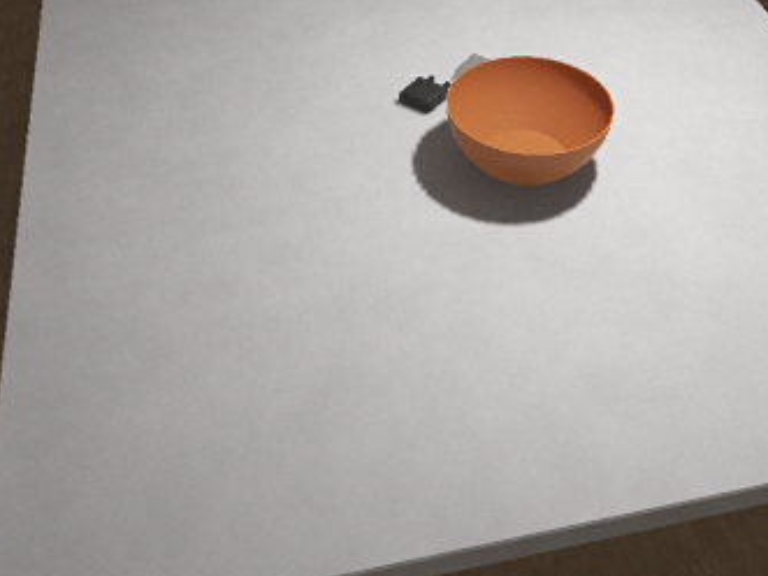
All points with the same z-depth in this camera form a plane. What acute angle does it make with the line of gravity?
47 degrees.
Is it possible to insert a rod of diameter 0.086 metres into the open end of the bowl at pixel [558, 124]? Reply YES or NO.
YES.
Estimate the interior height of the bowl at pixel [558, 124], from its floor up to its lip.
0.070 metres.
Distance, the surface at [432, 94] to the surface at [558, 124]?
0.145 metres.
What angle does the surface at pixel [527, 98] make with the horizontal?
57 degrees.
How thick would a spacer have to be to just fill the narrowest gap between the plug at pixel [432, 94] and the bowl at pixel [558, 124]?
0.054 metres.
